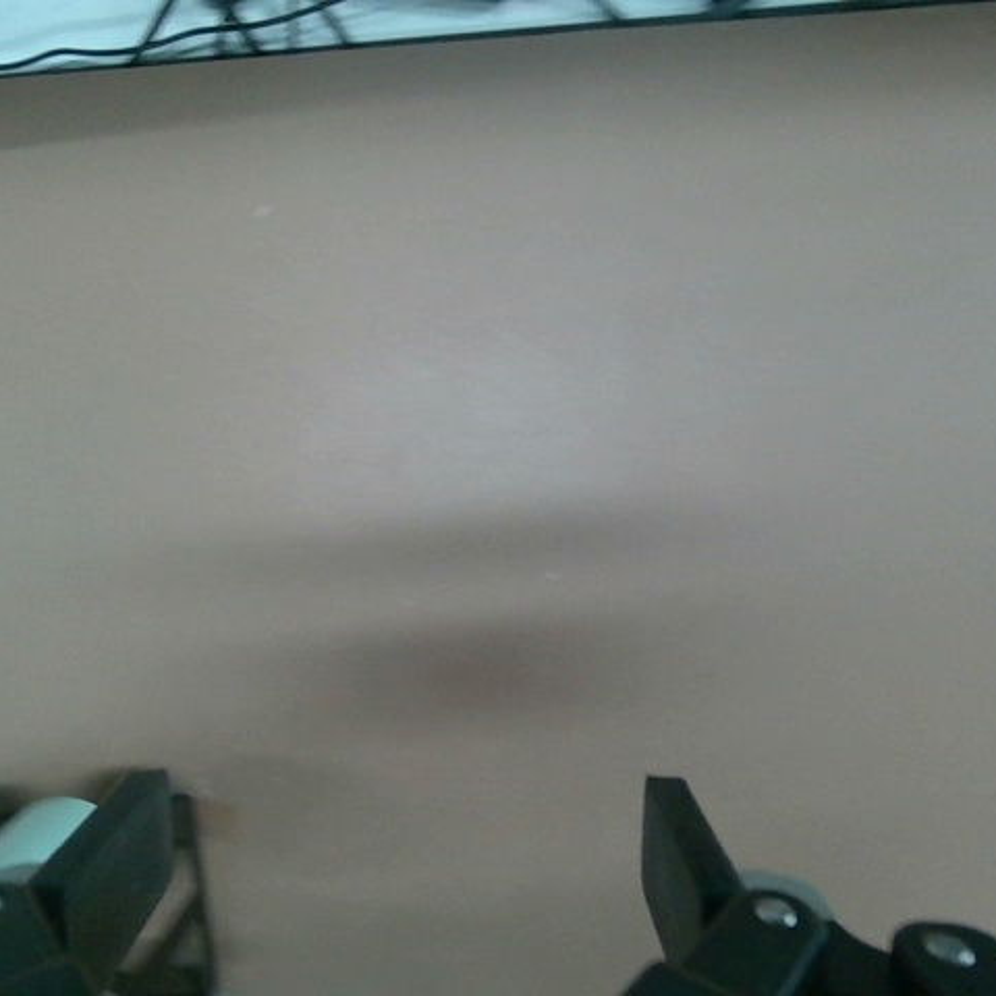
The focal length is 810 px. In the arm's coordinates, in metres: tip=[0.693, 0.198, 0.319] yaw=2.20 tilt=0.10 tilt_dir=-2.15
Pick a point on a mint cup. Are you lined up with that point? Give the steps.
Mint cup: pixel (38, 837)
Where the gripper would land: (465, 589)
Gap right in the picture ≈ -0.205 m
Gap up in the picture ≈ -0.107 m
Picture right, in the arm's axes = (cos(yaw), sin(yaw)) = (cos(2.20), sin(2.20)) = (-0.589, 0.808)
Picture up, in the arm's axes = (-sin(yaw), cos(yaw)) = (-0.808, -0.589)
Move = gap right × picture right + gap up × picture up = -0.205 × (-0.589, 0.808) + (-0.107) × (-0.808, -0.589) = (0.207, -0.103) m
New position = tip + move = (0.693, 0.198) + (0.207, -0.103) = (0.900, 0.095) m
Length of the move = √(0.207² + (-0.103)²) = 0.231 m
Lined up (within 0.02 m)? 0.231 ≥ 0.02, so no
